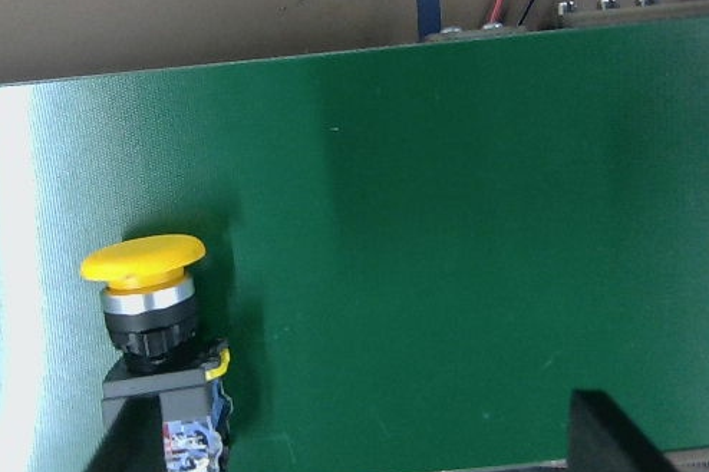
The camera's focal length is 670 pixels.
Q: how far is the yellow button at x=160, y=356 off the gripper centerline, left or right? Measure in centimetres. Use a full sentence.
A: Relative to the jaws, the side-to-side position of the yellow button at x=160, y=356 is 6.1 centimetres to the left.
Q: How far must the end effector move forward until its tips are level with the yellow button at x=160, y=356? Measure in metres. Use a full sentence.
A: Projected onto the approach axis, the distance from the fingertips to the yellow button at x=160, y=356 comes to 0.055 metres.
